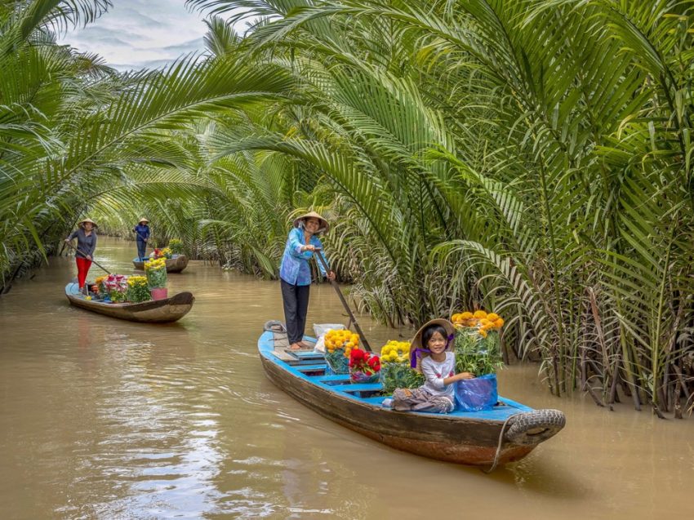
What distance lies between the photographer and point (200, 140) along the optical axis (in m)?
16.0

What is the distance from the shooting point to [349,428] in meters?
5.61

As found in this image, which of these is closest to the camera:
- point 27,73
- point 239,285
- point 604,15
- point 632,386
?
point 604,15

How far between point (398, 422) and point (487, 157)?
2.91m

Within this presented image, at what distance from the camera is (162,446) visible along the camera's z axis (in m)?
5.29

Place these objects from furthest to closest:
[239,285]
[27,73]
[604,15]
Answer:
[239,285] > [27,73] > [604,15]

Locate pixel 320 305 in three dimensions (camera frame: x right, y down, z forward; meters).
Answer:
(-0.50, 0.86, 13.56)

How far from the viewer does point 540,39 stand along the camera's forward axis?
531cm

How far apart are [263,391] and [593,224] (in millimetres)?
3463

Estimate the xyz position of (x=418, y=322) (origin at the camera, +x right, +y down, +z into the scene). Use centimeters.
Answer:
(87, 75, 870)

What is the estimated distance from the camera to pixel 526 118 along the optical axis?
6.17m

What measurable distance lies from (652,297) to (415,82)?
13.0 feet

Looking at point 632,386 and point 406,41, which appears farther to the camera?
point 406,41

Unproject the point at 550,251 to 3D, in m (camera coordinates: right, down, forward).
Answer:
(1.76, -0.08, 6.21)

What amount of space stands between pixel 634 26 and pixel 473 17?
5.16 feet

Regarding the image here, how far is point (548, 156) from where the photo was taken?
19.0 ft

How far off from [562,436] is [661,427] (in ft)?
2.52

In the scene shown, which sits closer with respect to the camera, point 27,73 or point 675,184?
point 675,184

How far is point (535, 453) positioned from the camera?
5129 millimetres

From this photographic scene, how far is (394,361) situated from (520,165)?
2.26m

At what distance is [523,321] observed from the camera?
7.09m

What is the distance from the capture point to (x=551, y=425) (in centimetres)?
428

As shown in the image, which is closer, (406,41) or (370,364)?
(370,364)
